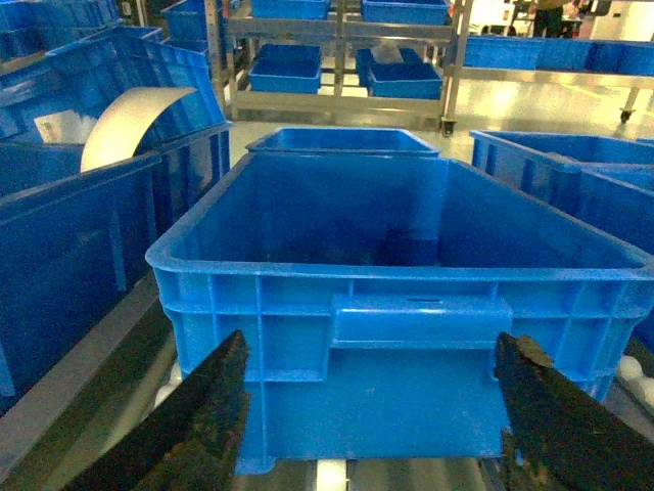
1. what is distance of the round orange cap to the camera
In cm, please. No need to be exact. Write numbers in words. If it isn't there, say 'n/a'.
n/a
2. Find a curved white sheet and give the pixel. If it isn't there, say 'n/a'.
(134, 117)
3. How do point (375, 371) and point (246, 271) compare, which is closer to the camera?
point (246, 271)
